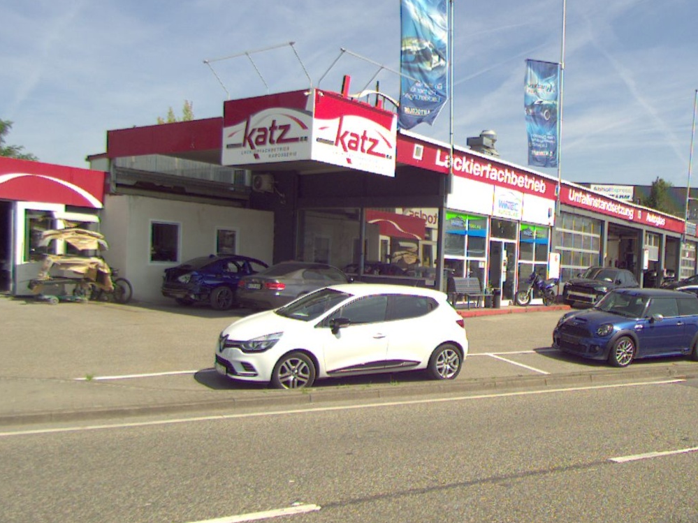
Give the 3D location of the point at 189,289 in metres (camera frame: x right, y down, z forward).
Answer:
(-4.17, 0.72, 18.82)

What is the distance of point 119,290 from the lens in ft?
64.9

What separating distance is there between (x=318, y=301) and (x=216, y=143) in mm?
7939

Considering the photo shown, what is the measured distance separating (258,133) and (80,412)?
9.53 m

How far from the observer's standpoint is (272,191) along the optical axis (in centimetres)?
2391

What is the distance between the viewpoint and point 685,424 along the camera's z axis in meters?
7.42

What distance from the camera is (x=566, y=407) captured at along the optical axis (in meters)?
8.57

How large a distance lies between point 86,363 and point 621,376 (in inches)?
343

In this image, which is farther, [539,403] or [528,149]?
[528,149]

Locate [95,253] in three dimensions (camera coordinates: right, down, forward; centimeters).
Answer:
(-718, -20, 2071)

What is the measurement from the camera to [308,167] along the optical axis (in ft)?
75.4

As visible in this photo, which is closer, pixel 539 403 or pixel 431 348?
pixel 539 403

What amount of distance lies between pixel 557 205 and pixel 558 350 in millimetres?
13116

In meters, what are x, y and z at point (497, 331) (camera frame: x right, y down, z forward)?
(3.57, 1.61, 16.17)

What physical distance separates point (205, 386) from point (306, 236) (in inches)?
575

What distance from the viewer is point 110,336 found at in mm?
13518

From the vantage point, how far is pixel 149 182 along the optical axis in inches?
859

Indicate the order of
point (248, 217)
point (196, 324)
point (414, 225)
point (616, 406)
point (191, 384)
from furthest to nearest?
point (414, 225), point (248, 217), point (196, 324), point (191, 384), point (616, 406)

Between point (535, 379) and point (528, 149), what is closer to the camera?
point (535, 379)

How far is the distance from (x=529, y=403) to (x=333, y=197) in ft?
46.3

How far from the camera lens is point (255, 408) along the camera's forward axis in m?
8.51

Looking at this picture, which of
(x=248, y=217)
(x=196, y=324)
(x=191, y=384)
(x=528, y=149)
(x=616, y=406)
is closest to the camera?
(x=616, y=406)

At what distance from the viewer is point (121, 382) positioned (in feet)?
31.4
